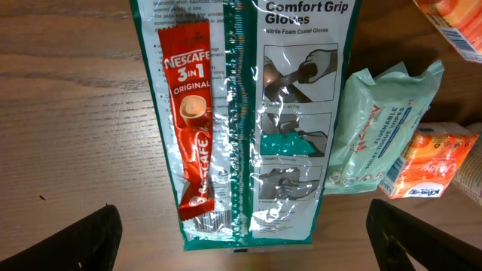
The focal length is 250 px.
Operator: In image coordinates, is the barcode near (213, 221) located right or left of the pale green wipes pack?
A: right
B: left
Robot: B
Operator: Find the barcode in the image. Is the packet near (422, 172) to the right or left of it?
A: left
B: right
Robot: B
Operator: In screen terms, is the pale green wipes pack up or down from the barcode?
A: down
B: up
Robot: B
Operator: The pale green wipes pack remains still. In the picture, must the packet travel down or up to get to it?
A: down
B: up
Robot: B
